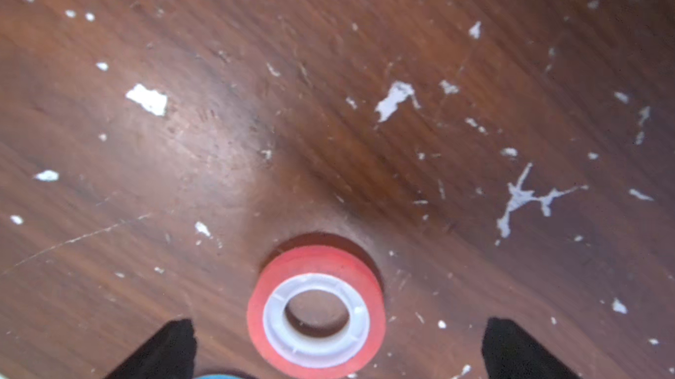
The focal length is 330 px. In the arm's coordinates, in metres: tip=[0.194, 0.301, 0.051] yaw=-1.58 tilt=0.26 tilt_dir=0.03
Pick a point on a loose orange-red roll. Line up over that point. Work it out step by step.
Loose orange-red roll: pixel (316, 313)
Where the gripper would land: (342, 284)
Error right in the image ≈ -0.010 m
Error up in the image ≈ -0.016 m
Image right, in the arm's axes = (cos(yaw), sin(yaw)) = (cos(-1.58), sin(-1.58)) = (-0.009, -1.000)
Image up, in the arm's axes = (-sin(yaw), cos(yaw)) = (1.000, -0.009)
Move = error right * image right + error up * image up = -0.010 * (-0.009, -1.000) + (-0.016) * (1.000, -0.009) = (-0.016, 0.010) m
New position = tip + move = (0.194, 0.301) + (-0.016, 0.010) = (0.178, 0.311) m
Length of the move = sqrt((-0.016)^2 + 0.010^2) = 0.019 m
Lined up to begin with (within 0.02 m)? 0.019 < 0.02, so yes
